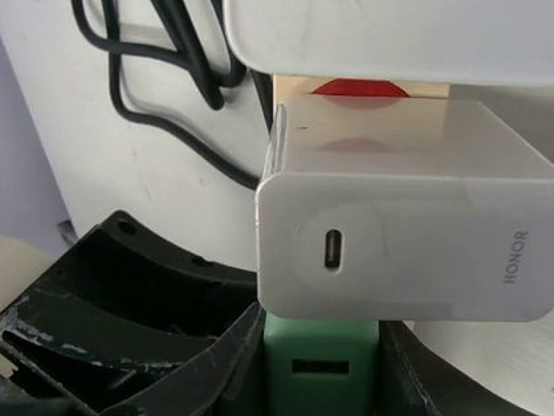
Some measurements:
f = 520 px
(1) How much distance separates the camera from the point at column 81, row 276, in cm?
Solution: ~19.8 centimeters
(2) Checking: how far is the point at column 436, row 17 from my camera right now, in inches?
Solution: ~3.1 inches
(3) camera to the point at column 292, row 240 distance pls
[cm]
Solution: ~8.7 centimeters
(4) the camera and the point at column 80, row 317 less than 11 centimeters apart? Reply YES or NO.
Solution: NO
